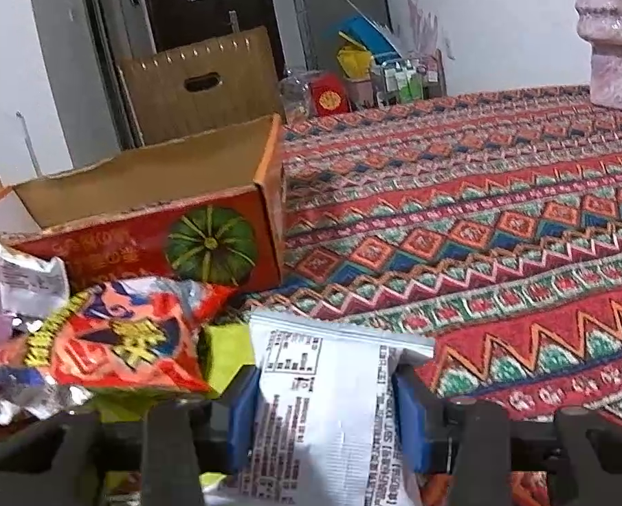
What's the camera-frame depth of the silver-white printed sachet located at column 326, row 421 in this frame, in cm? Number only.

11.8

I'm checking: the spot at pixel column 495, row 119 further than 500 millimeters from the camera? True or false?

True

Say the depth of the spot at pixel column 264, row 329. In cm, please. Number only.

13.5

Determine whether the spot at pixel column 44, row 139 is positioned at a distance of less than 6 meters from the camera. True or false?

True

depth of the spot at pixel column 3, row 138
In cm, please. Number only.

266.1

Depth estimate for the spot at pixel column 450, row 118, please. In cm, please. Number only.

64.0

